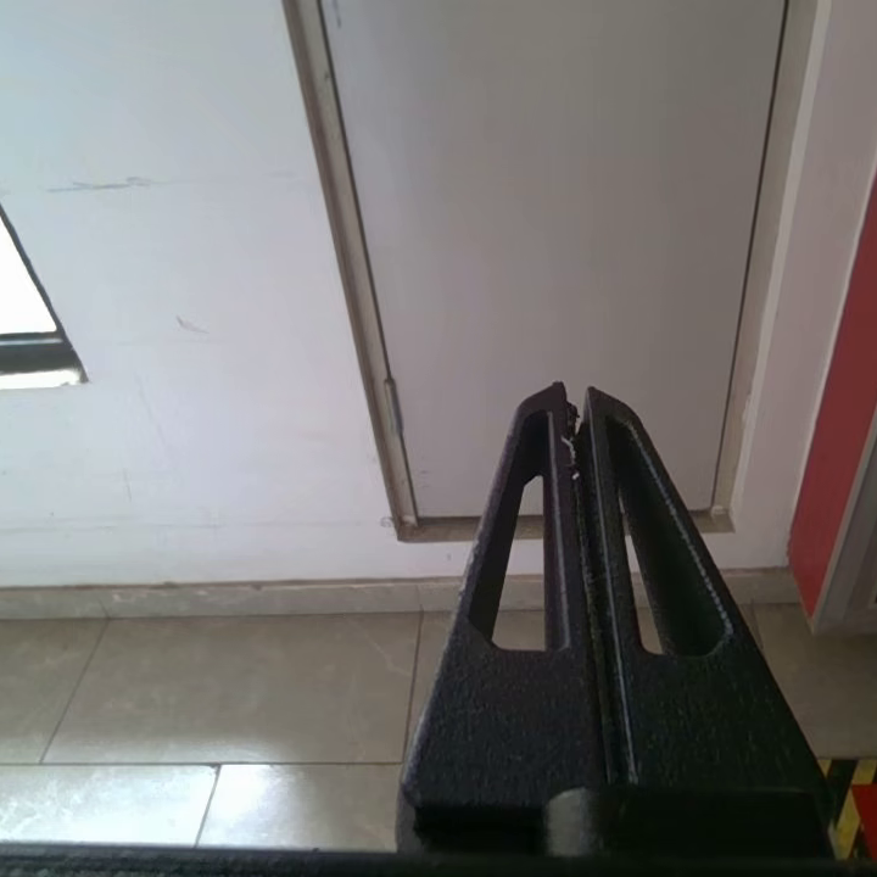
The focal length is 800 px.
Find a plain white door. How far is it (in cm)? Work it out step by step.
Position in the image: (563, 245)
Edges: (369, 260), (747, 260)
Size in pixels = 747 - 369 = 378 px
True size ~ 50.1 cm
Distance from the camera = focal length * true size / size in pixels = 800 * 50.1 / 378 = 106.0 cm
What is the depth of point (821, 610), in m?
1.171
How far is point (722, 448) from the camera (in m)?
1.261
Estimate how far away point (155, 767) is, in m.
1.279
